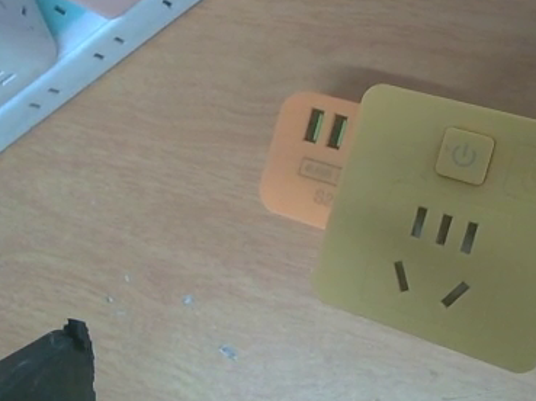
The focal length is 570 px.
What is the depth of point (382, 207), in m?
0.144
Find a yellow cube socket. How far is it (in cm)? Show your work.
Pixel: (462, 196)
Edges: (421, 337), (486, 109)
Apparent size = √((486 − 421)² + (337 − 109)²) = 237 px
True size ≈ 5.7 cm
Depth = focal length × true size / apparent size = 570 × 5.7 / 237 = 13.7 cm
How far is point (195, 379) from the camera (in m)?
0.254
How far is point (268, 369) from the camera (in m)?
0.244
